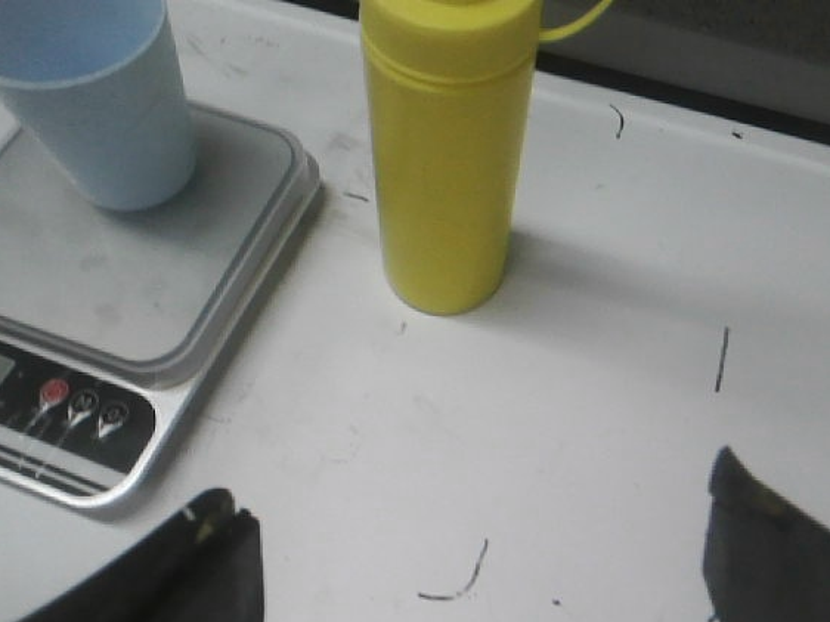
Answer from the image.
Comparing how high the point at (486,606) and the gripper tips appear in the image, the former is lower.
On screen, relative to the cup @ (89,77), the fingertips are lower.
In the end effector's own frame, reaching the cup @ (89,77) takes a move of 139 mm to the left, 66 mm up and 182 mm forward.
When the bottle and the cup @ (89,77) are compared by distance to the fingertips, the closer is the bottle.
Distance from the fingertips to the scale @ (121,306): 255 mm.
